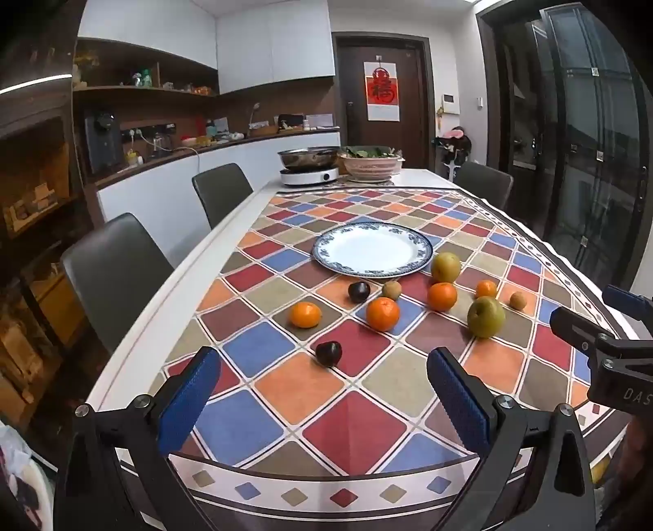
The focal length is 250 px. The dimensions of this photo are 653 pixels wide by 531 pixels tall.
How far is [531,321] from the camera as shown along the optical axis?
261mm

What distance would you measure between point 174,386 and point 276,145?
2.218 metres

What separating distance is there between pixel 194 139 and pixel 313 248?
5.756ft

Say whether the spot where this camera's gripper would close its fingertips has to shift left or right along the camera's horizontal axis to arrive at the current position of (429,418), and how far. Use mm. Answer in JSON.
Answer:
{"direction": "right", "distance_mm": 96}

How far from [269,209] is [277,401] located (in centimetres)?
62.8

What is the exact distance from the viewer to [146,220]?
89.7 cm

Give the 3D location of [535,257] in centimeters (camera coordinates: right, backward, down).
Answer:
(45.9, -40.1, -4.3)

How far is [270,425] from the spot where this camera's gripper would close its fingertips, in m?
0.129

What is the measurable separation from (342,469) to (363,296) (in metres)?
0.216

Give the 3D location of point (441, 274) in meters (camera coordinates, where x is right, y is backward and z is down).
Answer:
(0.169, -0.334, -0.004)

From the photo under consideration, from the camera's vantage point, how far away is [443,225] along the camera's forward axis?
0.552 metres

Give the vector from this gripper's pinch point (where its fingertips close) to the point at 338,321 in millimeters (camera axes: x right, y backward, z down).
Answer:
(18, -180, 19)

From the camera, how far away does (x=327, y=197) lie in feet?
2.622

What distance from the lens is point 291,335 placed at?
29.5 centimetres

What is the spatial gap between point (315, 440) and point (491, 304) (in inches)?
9.21

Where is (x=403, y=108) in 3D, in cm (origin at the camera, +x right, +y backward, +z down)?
(82.0, -205.7, -174.2)

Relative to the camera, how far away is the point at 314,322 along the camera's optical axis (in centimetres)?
29.6

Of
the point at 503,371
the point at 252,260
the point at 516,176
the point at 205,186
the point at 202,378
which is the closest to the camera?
the point at 202,378

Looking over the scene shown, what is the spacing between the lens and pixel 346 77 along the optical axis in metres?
1.919

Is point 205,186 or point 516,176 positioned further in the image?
point 516,176

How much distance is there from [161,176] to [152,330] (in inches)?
40.56

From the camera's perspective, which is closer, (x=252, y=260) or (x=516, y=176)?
(x=252, y=260)

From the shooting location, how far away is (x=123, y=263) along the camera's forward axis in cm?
62.8

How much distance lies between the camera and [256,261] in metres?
0.461

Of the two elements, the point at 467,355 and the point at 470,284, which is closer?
the point at 467,355

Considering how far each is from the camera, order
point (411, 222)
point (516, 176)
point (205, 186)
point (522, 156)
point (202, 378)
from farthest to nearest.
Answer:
point (522, 156), point (516, 176), point (205, 186), point (411, 222), point (202, 378)

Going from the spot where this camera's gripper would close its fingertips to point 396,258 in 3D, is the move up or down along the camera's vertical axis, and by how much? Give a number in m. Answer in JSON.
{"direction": "up", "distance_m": 0.068}
